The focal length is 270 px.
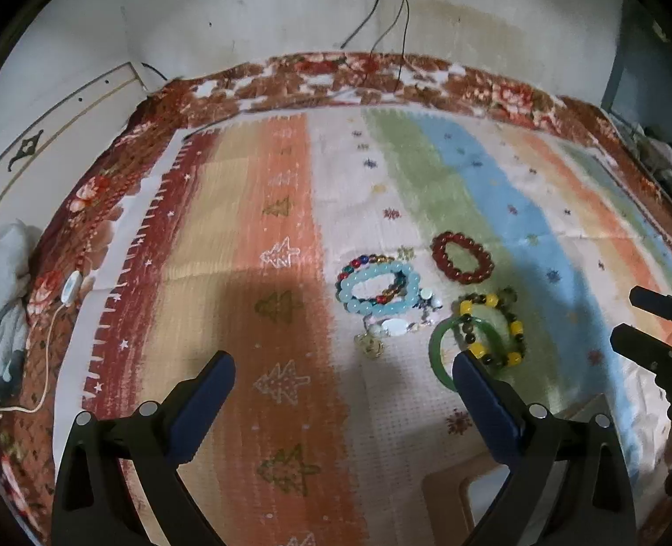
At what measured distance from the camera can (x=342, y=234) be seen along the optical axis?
11.48 inches

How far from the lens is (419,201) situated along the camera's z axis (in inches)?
12.97

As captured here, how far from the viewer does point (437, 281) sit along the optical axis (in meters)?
0.255

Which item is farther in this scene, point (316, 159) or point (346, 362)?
point (316, 159)

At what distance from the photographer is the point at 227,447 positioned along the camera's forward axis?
15.6cm

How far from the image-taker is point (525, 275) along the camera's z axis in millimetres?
257

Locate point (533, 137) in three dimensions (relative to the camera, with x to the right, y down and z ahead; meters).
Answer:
(0.555, -0.391, 0.537)

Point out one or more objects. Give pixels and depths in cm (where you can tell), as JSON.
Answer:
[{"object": "red bead bracelet", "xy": [462, 257]}, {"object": "gold charm", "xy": [373, 341], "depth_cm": 21.7}, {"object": "yellow-and-dark bead bracelet", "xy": [493, 330]}, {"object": "light blue bead bracelet", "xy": [378, 288]}, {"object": "green bangle", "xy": [436, 353]}, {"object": "white corded switch", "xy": [72, 288]}]

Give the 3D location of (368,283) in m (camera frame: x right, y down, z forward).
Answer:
(0.030, 0.010, 0.253)

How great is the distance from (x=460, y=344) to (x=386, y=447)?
11.0 centimetres

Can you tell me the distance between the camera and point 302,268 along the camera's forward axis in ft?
0.864

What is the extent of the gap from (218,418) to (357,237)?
0.728ft

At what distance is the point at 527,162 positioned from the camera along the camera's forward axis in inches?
16.77

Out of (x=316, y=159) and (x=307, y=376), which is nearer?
(x=307, y=376)

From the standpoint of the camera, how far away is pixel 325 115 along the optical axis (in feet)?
1.628

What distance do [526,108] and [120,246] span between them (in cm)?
114.8

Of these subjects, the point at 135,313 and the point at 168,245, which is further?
the point at 168,245

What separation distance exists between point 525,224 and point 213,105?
2.465 feet
